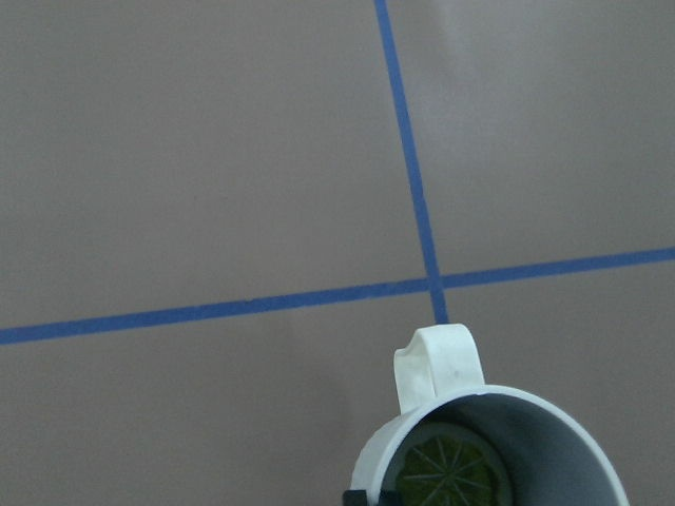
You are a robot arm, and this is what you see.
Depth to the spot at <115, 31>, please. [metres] 0.384 m
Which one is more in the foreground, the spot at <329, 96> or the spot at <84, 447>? The spot at <84, 447>
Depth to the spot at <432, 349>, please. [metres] 0.202 m
